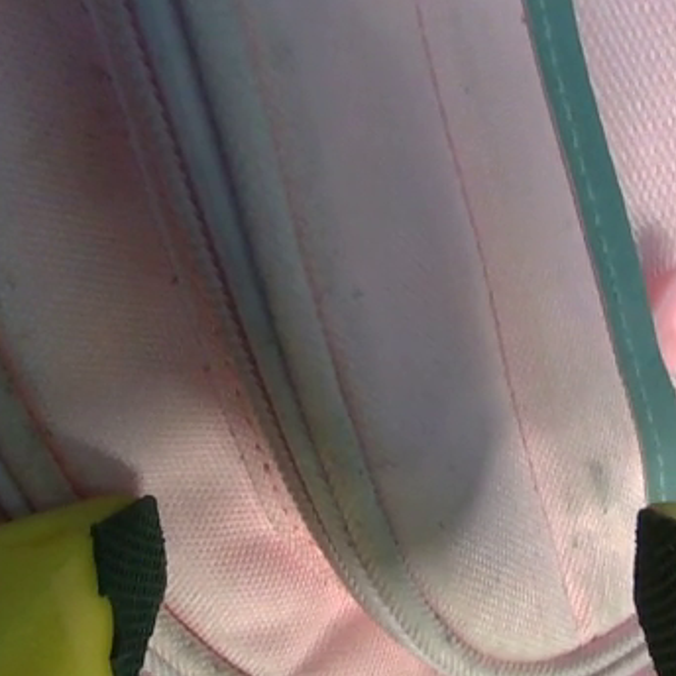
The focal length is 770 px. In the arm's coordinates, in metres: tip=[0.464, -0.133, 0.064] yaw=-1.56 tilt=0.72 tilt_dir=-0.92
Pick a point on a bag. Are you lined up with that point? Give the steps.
Bag: pixel (399, 181)
Spot straight below the gripper: (374, 529)
Gap right in the picture ≈ 0.000 m
Gap up in the picture ≈ 0.044 m
Picture right, in the arm's axes = (cos(yaw), sin(yaw)) = (cos(-1.56), sin(-1.56)) = (0.011, -1.000)
Picture up, in the arm's axes = (-sin(yaw), cos(yaw)) = (1.000, 0.011)
Move = gap right * picture right + gap up * picture up = 0.000 * (0.011, -1.000) + 0.044 * (1.000, 0.011) = (0.044, 0.000) m
New position = tip + move = (0.464, -0.133) + (0.044, 0.000) = (0.508, -0.133) m
Length of the move = sqrt(0.044^2 + 0.000^2) = 0.044 m
Lined up (within 0.02 m)? 0.044 >= 0.02, so no
